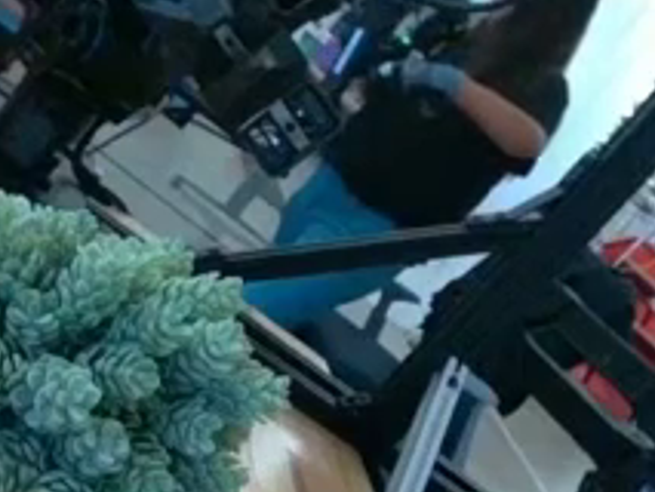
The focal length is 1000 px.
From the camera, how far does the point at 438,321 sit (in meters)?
0.83

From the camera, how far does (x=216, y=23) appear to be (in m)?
0.54

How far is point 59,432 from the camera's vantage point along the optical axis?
0.949ft

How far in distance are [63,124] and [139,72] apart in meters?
0.07

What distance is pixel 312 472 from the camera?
0.71 m

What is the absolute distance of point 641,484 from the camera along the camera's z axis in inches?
35.02

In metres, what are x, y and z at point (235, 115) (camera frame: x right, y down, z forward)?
(-0.055, -0.074, 0.589)

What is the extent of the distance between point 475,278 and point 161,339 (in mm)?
529

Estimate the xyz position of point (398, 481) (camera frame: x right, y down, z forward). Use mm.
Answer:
(54, 183, 766)

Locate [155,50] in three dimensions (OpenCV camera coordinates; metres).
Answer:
(-0.119, -0.132, 0.694)

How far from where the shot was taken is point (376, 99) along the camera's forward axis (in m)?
2.09

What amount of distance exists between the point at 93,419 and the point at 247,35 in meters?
0.33

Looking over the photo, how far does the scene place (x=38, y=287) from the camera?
1.006 feet

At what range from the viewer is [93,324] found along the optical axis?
1.007 ft

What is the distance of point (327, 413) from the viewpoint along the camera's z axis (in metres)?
0.82
